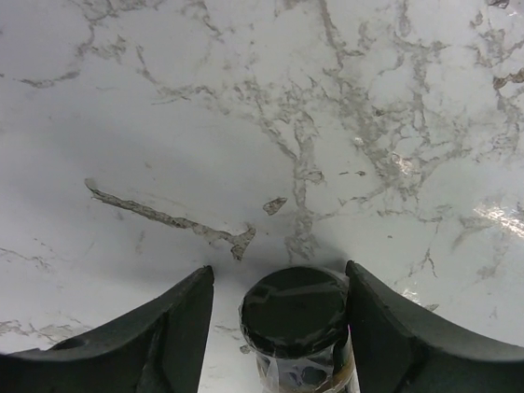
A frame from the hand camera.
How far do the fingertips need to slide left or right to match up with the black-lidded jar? Probably 5 mm right.
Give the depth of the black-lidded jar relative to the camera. The camera is 123 mm from the black-lidded jar.
